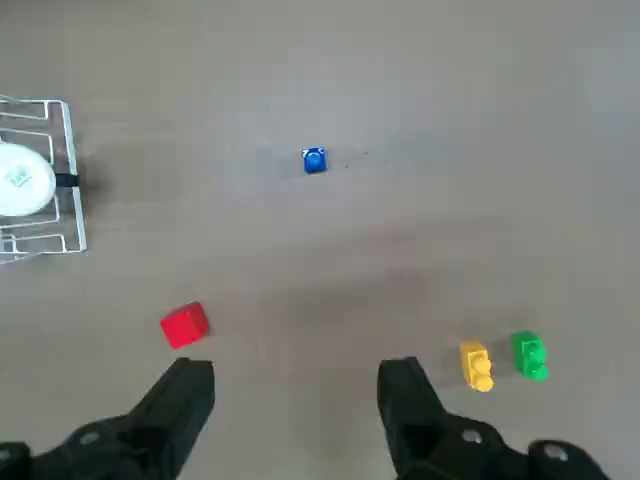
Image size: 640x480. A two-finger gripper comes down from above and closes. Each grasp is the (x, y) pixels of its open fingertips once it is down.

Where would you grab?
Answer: [[450, 369], [499, 358]]

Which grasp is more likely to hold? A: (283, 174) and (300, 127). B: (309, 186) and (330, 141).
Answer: B

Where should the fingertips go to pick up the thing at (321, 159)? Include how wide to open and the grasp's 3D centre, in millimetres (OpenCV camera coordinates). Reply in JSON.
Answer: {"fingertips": [[297, 163], [332, 158]], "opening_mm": 51, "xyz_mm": [-12, -122, 569]}

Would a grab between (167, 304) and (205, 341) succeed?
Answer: Yes

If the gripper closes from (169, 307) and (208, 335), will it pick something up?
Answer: Yes

